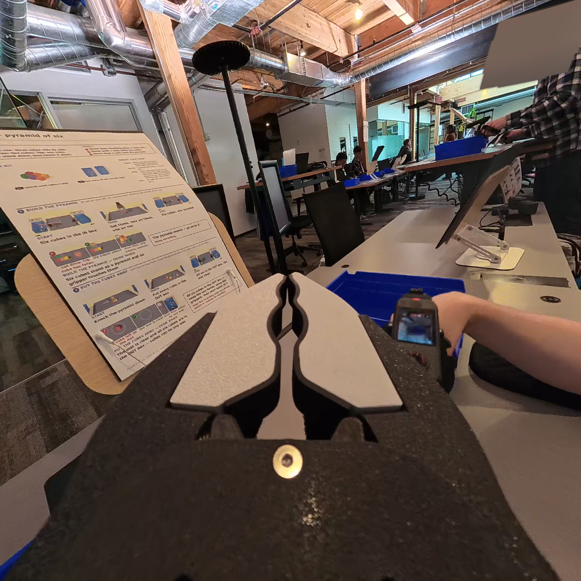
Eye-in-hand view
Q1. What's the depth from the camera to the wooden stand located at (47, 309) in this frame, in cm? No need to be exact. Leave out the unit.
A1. 33

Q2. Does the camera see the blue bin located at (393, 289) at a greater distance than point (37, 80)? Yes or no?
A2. No

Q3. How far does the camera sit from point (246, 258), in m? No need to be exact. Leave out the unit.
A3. 4.05

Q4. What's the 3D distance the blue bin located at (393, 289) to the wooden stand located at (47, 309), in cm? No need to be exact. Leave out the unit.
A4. 67

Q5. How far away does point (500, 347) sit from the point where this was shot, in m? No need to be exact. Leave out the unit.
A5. 0.34

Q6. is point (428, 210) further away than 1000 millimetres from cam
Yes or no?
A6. Yes

